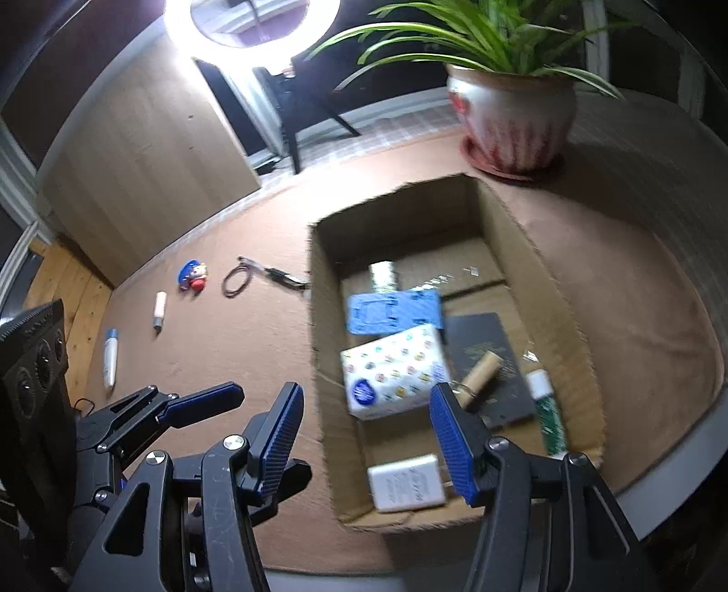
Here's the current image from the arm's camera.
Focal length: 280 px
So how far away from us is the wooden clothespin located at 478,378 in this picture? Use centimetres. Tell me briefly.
Its depth is about 18.5 cm.
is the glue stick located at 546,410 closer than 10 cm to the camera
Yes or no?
no
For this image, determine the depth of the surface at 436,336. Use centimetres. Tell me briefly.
Roughly 20.2 cm.
